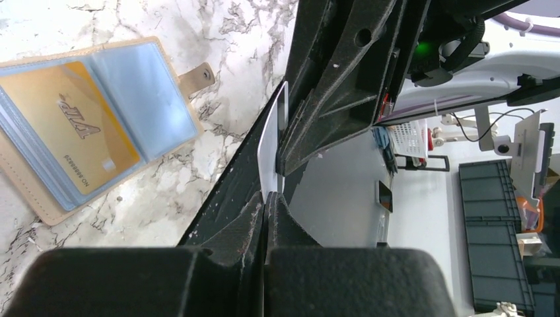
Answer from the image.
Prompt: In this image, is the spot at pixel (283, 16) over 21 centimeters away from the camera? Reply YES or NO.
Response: YES

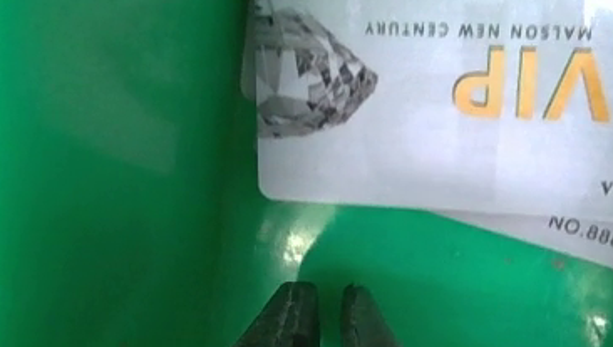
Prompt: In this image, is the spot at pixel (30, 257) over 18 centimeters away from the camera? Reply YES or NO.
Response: NO

